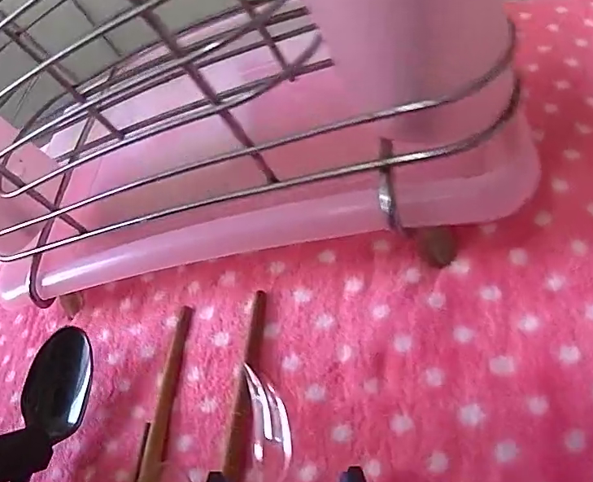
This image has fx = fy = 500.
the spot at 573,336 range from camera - 14 cm
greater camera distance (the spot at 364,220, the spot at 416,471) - The spot at 364,220
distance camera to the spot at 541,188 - 18 cm
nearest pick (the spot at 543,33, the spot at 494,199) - The spot at 494,199
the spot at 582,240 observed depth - 16 cm
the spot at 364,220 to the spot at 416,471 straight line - 8 cm
